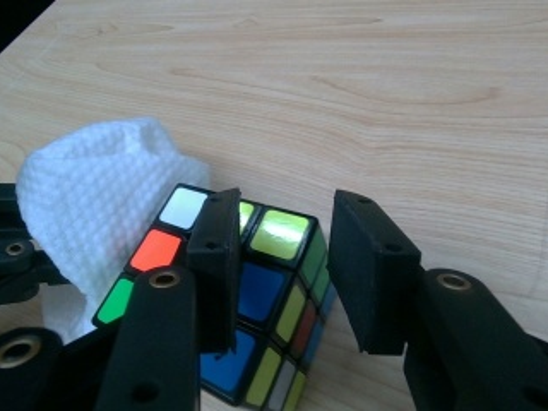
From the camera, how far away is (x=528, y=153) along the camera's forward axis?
168mm

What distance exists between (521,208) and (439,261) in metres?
0.040

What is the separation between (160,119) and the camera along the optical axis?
253 millimetres

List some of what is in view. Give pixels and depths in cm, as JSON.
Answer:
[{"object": "cube", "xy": [264, 290], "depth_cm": 9.1}, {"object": "wipe", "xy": [96, 206], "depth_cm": 11.9}]

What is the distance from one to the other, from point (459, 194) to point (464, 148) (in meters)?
0.026

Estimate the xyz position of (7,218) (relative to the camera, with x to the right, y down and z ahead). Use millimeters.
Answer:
(-96, 5, 128)

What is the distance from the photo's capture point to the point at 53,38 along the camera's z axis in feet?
1.252

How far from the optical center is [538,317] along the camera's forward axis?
133 millimetres

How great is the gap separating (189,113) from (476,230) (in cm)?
18.1

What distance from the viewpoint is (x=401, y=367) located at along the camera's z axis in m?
0.135

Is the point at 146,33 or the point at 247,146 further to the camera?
the point at 146,33

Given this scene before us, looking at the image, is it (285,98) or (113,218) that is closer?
(113,218)

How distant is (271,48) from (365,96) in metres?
0.088

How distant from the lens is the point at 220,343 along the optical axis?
0.074 m

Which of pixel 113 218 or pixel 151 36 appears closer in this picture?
pixel 113 218

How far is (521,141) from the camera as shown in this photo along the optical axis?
0.563ft

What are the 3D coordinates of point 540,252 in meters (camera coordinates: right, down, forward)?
(0.099, 0.018, 0.145)

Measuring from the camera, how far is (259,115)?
227 millimetres
